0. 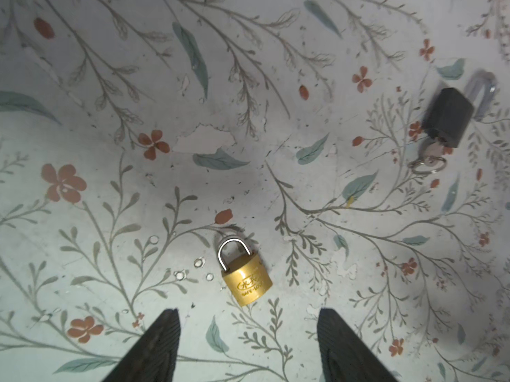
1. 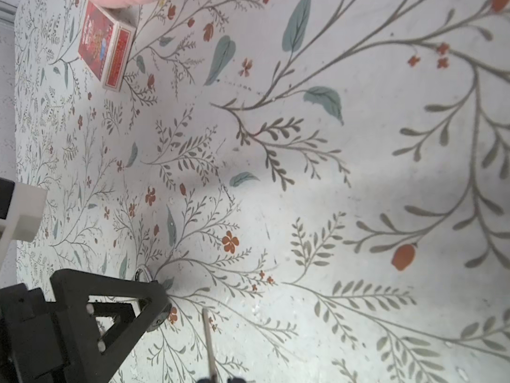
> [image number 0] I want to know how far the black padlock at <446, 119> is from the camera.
Close to 0.163 meters.
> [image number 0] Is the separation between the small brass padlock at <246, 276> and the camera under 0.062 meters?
No
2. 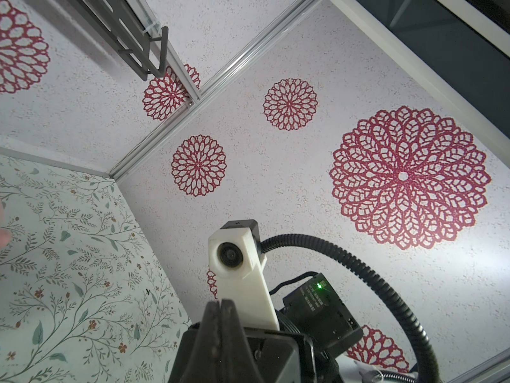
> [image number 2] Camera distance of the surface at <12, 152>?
About 0.409 meters.
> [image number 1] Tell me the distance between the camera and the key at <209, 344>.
0.203 meters from the camera.
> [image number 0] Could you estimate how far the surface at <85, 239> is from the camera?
Depth: 0.119 meters.
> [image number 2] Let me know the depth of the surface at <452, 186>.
Around 0.678 meters.
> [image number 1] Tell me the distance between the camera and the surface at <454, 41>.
It's roughly 0.131 meters from the lens.
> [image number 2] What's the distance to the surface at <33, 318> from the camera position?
About 0.279 meters from the camera.
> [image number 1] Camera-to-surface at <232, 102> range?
That's 0.208 meters.
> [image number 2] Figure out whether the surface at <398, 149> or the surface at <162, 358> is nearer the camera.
The surface at <162, 358> is closest.
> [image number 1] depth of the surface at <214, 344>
0.206 meters, roughly.
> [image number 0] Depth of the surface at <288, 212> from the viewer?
It's about 0.152 meters away.
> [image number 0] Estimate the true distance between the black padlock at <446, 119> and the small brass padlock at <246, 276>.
They're about 0.169 meters apart.
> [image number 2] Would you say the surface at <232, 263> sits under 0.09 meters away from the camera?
No
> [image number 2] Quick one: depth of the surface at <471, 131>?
Somewhere near 0.688 meters.
